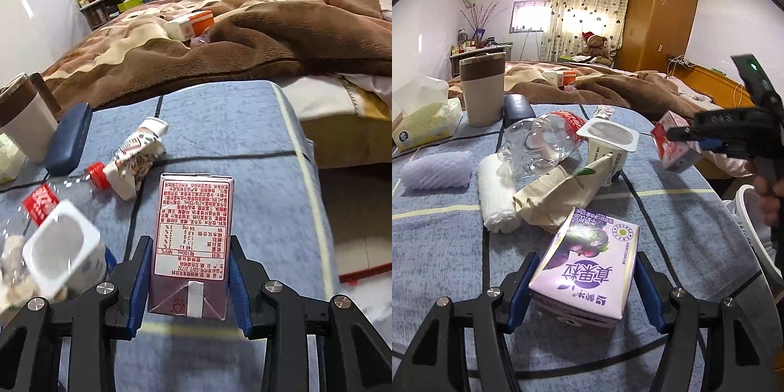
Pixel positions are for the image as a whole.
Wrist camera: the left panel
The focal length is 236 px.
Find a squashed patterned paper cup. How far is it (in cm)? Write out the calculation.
Location: (137, 156)
Opposite edges: (114, 191), (161, 119)
Apparent size = √((161 - 114)² + (191 - 119)²) = 86 px
Physical size ≈ 8.5 cm
Depth = focal length · physical size / apparent size = 236 · 8.5 / 86 = 23.3 cm
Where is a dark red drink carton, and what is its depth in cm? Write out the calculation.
Location: (193, 233)
Opposite edges: (154, 242), (229, 248)
Apparent size = √((229 - 154)² + (248 - 242)²) = 75 px
Physical size ≈ 3.5 cm
Depth = focal length · physical size / apparent size = 236 · 3.5 / 75 = 11.0 cm
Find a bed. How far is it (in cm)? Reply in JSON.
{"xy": [267, 34], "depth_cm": 43.6}
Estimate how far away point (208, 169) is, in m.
0.219
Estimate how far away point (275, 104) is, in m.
0.254
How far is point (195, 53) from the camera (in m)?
0.458
